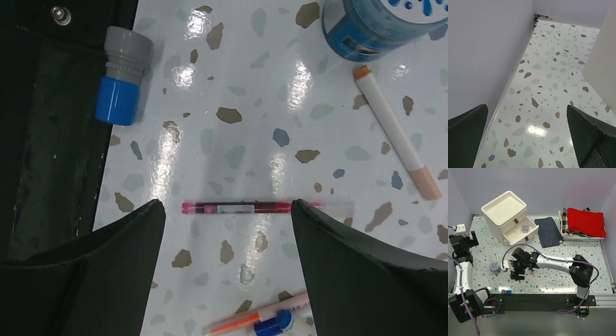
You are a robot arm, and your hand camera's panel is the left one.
<question>Along the viewing direction, how far away is the blue-white roll at column 378, row 24? Use inches.</question>
<answer>It's roughly 6.1 inches from the lens.</answer>
<question>Any idea how far the blue-capped stick at column 122, row 77 is from the orange-tipped white pen at column 395, row 133? Use inches.</question>
<answer>8.4 inches or so.</answer>
<question>Quick question, how long is the orange-tipped white pen at column 395, row 133? Use inches.</question>
<answer>Probably 4.9 inches.</answer>
<question>How far away from the viewer does the orange-tipped white pen at column 395, row 133 sit? Use inches.</question>
<answer>Around 8.5 inches.</answer>
<question>How far from the blue-white roll at column 378, row 24 is the thin red-pink pen at column 238, row 207? Use inches.</question>
<answer>About 6.1 inches, straight-line.</answer>
